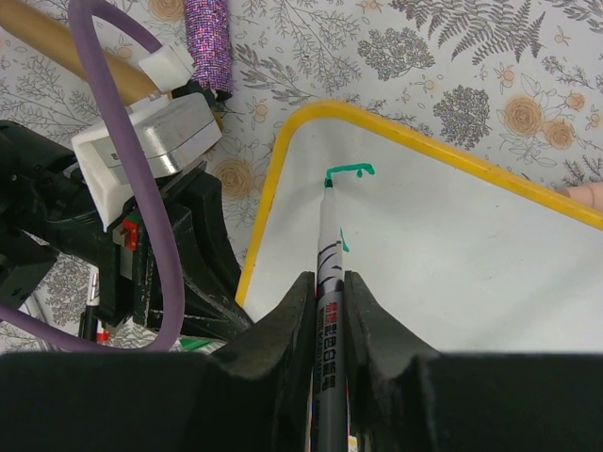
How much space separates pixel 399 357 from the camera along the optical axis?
73 millimetres

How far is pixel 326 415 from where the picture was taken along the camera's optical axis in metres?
0.092

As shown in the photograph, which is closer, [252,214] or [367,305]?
[367,305]

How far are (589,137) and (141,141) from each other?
0.414 metres

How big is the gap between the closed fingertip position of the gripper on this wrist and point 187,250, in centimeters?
11.3

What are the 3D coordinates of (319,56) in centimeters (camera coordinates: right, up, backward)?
(1.8, 16.3, -39.3)

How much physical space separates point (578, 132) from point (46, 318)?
0.535 meters

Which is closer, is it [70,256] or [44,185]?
[44,185]

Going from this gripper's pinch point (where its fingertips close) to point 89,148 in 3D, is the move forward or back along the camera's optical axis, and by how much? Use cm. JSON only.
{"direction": "forward", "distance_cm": 3.6}

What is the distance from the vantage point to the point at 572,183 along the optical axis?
382 mm

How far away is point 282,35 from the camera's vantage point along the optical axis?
395 mm

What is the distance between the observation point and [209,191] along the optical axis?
9.46 inches

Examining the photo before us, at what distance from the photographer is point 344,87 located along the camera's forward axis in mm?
390

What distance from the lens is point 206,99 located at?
20.9 centimetres

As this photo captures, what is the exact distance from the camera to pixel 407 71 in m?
0.391

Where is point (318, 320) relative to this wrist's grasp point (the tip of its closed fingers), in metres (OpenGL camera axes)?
(-0.005, -0.008, 0.030)

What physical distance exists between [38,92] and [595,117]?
539 mm

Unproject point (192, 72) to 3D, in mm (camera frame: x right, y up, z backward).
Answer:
(-53, 76, -206)

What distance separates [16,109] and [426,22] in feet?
1.301

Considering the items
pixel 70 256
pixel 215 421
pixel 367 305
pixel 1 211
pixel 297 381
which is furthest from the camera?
pixel 70 256

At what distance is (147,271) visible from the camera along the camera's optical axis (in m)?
0.233

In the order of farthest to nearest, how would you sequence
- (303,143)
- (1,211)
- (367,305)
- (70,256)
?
(70,256), (1,211), (303,143), (367,305)

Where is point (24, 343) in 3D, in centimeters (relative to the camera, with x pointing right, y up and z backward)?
(-24.6, -10.5, -37.9)

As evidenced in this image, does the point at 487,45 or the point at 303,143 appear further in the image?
the point at 487,45

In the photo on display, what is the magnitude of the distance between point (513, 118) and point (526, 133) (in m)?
0.019

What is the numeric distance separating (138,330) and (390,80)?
33.2 cm

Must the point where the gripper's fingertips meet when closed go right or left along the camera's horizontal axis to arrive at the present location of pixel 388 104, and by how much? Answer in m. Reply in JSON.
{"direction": "right", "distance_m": 0.074}
